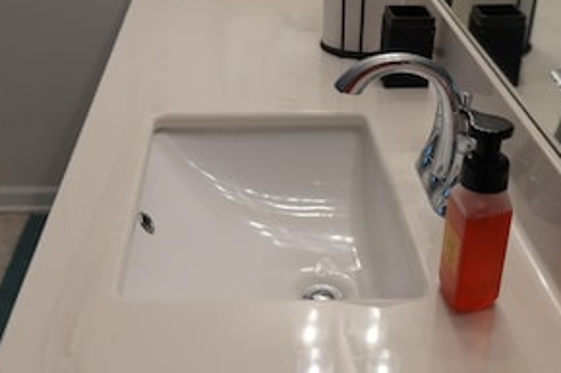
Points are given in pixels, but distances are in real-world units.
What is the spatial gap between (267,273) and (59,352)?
0.40 meters

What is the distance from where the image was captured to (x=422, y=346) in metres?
0.76

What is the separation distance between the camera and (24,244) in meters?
2.45

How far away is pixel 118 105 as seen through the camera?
121cm

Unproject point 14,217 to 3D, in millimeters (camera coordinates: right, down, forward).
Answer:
(-894, 104, 2593)

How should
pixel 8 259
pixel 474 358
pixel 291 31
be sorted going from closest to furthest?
1. pixel 474 358
2. pixel 291 31
3. pixel 8 259

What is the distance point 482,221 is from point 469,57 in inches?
21.4

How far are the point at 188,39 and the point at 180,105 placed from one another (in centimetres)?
32

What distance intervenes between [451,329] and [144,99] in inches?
25.5

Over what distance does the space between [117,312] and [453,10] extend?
871 millimetres

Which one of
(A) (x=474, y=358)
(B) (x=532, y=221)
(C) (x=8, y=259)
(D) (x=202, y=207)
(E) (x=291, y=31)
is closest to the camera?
(A) (x=474, y=358)

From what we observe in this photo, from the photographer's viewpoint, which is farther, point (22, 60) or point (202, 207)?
point (22, 60)

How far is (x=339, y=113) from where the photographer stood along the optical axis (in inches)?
47.7

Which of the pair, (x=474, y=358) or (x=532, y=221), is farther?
(x=532, y=221)

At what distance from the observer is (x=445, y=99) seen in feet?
2.88

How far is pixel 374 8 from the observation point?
4.52ft

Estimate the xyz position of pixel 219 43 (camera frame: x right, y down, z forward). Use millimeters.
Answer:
(-116, -271, 1473)

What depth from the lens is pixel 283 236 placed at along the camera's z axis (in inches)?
45.4

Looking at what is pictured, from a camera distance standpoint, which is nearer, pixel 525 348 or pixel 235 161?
pixel 525 348

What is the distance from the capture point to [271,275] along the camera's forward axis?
1.08 meters

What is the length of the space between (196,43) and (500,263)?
85cm

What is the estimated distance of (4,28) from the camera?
236cm

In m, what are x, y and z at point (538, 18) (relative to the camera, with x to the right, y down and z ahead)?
(0.35, -0.23, 1.09)
